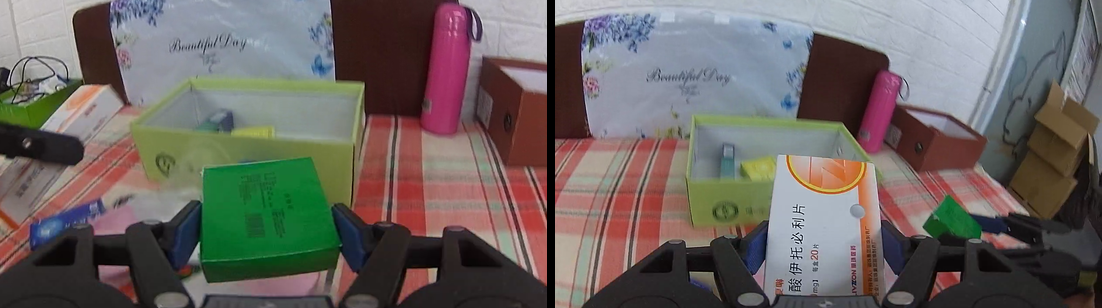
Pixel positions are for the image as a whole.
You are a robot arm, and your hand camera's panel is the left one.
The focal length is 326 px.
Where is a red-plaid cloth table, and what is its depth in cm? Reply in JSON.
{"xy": [462, 195], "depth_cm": 32.8}
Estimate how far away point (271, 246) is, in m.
0.113
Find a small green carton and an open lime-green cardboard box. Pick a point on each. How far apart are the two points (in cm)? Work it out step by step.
Small green carton: pixel (265, 217), depth: about 12.5 cm
Open lime-green cardboard box: pixel (248, 152), depth: about 34.6 cm
Gap across the image: about 2.1 cm
Depth gap = 34.6 - 12.5 = 22.1 cm
Total distance = sqrt(gap across the image^2 + depth gap^2) = sqrt(2.1^2 + 22.1^2) = 22.2 cm
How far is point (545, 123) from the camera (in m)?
0.302
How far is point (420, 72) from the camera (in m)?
0.495
